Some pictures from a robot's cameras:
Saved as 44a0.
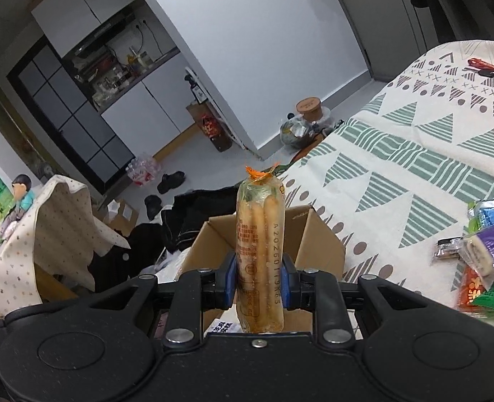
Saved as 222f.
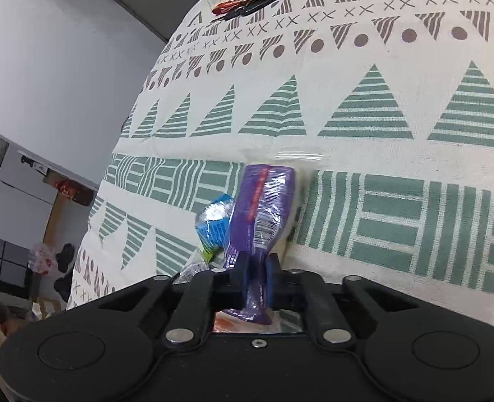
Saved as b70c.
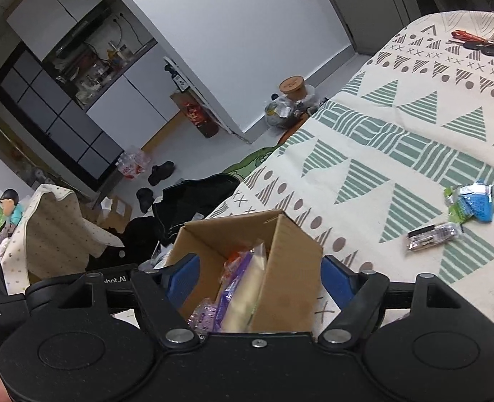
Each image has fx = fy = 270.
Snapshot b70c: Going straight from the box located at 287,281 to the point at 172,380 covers 0.186 metres.
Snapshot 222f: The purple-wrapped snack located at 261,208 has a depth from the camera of 0.143 metres.
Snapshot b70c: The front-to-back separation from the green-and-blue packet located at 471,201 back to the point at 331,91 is 1.123 metres.
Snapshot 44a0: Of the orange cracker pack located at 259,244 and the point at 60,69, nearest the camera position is the orange cracker pack located at 259,244.
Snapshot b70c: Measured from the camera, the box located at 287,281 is 0.220 metres away.
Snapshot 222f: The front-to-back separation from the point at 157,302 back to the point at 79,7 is 0.828 metres.
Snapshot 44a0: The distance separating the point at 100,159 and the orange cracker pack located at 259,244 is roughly 3.144 metres.
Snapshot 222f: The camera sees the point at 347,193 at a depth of 0.162 metres.
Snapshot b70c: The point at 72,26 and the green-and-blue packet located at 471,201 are 2.776 metres apart.
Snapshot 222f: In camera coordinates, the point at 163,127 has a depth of 0.349 metres.
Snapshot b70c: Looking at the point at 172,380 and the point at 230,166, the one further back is the point at 230,166.
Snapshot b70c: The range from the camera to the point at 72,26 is 1.640 metres.
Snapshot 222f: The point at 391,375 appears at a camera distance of 0.040 metres.
